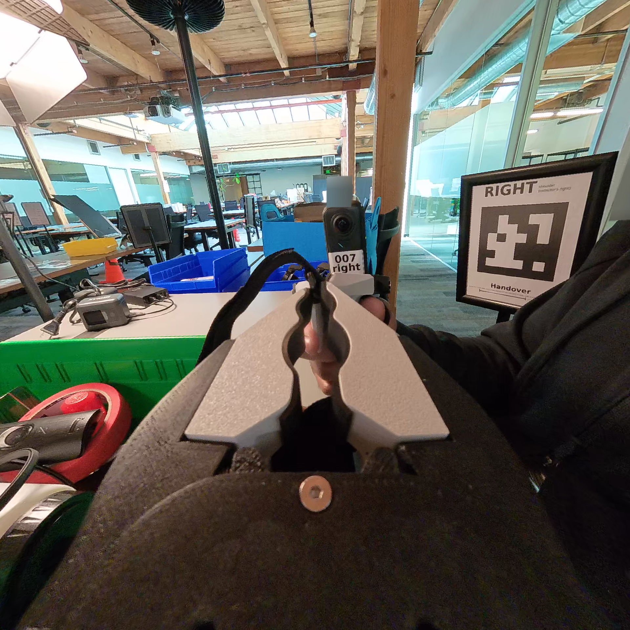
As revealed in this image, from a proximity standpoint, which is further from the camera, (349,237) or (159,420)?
(349,237)

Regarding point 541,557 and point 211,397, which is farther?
point 211,397

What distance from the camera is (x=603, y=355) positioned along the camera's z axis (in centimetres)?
22.0

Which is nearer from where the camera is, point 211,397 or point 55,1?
point 211,397

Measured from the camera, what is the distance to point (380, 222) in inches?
42.78

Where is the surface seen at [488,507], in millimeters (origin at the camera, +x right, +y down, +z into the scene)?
(34, 37, 51)

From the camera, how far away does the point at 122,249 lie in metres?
2.22

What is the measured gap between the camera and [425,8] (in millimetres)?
3605

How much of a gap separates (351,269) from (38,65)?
2.123 ft

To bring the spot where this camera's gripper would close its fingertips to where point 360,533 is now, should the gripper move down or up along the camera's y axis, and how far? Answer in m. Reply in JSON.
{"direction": "down", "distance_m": 0.054}

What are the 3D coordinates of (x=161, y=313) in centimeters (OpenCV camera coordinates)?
(-35.3, -0.3, 60.8)

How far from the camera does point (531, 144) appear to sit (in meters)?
3.14

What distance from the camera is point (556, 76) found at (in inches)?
131.57

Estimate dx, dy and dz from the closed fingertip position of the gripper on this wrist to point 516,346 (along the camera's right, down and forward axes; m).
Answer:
(0.278, 0.061, 0.213)

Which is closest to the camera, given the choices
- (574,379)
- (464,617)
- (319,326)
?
(464,617)

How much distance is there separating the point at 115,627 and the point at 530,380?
1.193ft

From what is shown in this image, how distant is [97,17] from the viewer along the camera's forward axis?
3.48 metres

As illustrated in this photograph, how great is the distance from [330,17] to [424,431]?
556.0cm

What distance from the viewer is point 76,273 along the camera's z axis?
1.84 m

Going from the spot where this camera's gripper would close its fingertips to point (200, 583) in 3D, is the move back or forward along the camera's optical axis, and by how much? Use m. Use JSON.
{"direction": "back", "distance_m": 0.112}

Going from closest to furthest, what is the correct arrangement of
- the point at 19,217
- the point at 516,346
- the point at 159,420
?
the point at 159,420
the point at 516,346
the point at 19,217

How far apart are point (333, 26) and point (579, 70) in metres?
3.30

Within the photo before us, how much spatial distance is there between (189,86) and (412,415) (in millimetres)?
1759

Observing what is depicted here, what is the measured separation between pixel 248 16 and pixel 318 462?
17.766 feet

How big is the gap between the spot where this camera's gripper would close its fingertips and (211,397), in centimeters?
9.3

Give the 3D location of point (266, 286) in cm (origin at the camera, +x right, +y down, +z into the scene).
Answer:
(-13.7, -8.1, 74.8)

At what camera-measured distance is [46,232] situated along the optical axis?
13.648ft
